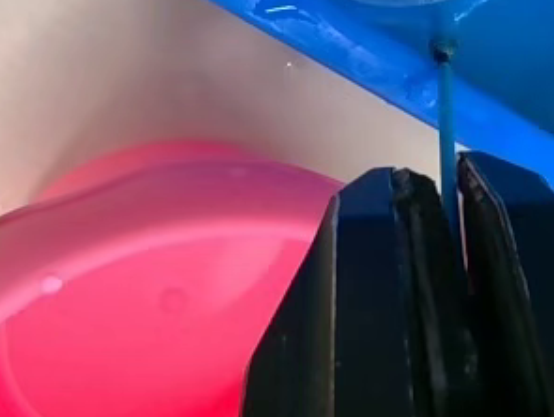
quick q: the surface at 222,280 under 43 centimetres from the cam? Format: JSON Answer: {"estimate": true}
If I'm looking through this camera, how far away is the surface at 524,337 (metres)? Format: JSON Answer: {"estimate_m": 0.060}
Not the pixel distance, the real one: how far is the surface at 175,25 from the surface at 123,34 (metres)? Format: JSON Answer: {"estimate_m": 0.013}
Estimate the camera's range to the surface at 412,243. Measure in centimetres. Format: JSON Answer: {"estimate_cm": 7.5}
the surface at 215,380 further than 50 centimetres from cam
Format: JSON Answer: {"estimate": false}
